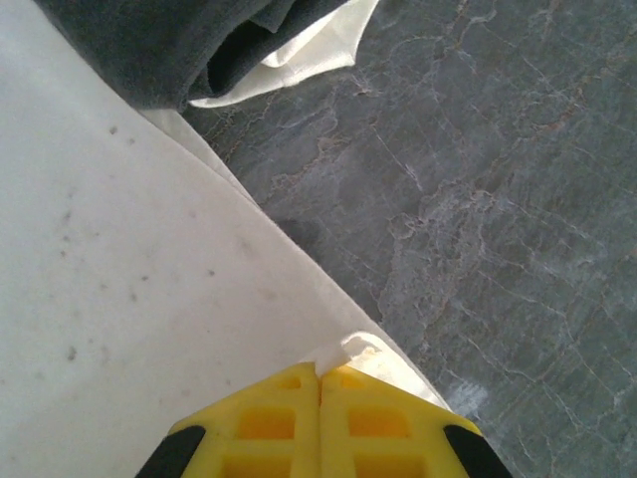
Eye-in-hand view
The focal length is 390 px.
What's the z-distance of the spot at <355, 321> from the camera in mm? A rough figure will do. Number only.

152

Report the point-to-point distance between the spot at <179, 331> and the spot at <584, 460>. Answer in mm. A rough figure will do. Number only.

174

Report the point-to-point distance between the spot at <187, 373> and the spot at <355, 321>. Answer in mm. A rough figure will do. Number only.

66

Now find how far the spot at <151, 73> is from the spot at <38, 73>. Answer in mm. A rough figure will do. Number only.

71

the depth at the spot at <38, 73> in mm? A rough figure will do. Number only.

143

